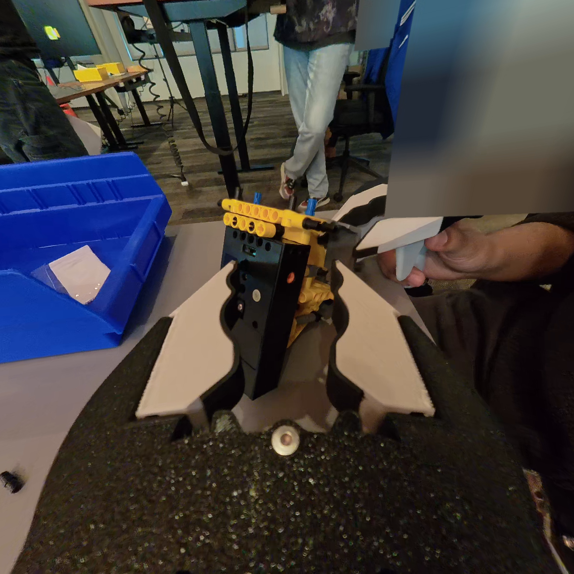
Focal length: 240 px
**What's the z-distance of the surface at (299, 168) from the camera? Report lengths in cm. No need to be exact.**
Approximately 160cm.

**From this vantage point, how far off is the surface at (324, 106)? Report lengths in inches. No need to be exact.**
Approximately 53in.

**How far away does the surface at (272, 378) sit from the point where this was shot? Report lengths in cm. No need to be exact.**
16cm from the camera.

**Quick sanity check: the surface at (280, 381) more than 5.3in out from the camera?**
yes

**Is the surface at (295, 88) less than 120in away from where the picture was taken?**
yes

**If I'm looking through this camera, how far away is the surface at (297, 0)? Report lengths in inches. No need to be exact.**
42in.

